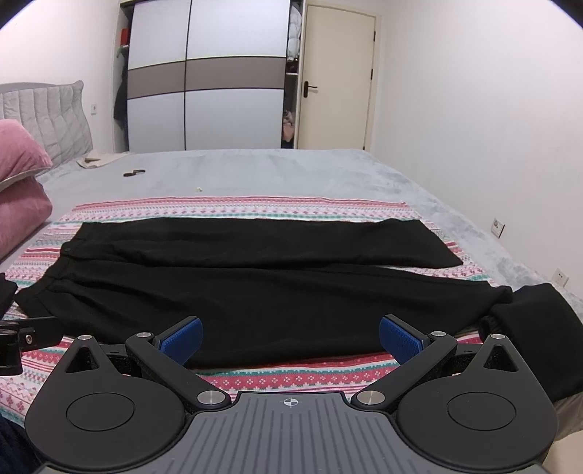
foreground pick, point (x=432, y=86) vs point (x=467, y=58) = point (x=467, y=58)
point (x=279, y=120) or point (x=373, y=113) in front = point (x=279, y=120)
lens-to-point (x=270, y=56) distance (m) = 1.9
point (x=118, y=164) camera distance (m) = 1.3
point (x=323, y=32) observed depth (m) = 2.1
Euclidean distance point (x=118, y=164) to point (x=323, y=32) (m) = 2.4
